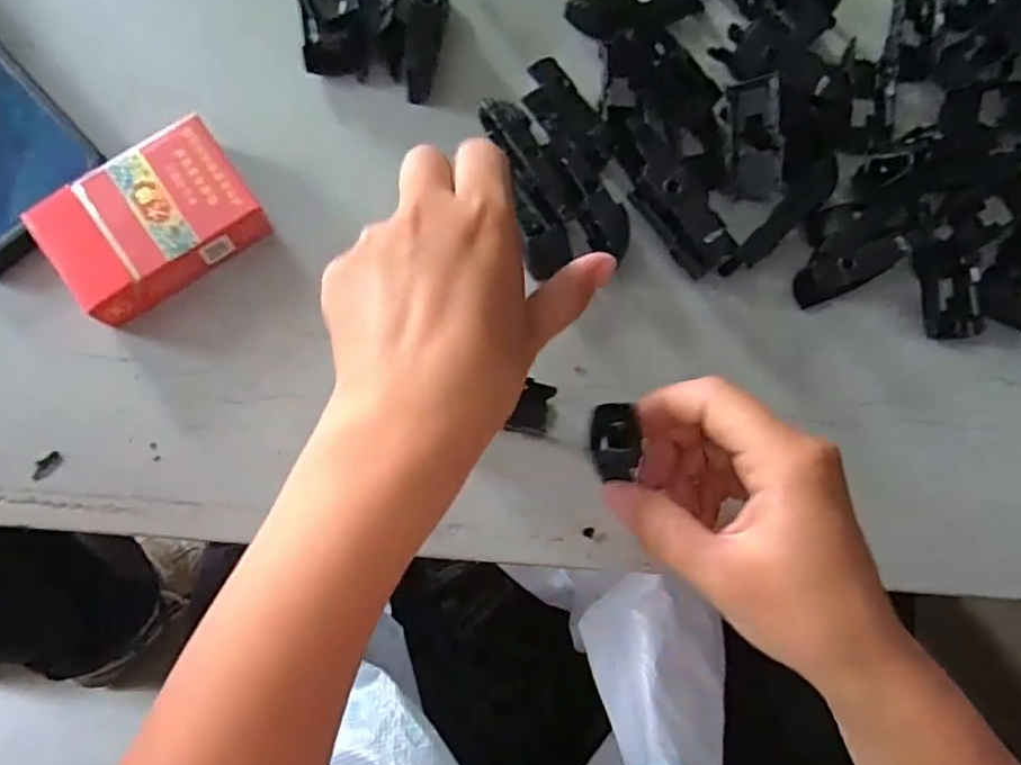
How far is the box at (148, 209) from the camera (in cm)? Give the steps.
Opposite edges: (59, 276), (234, 166)
Actual span ≈ 9.3 cm
Apparent span = √((234 − 59)² + (276 − 166)²) = 207 px
Focal length ≈ 670 px
Distance from the camera = focal length × actual span / apparent span = 670 × 9.3 / 207 = 30.1 cm
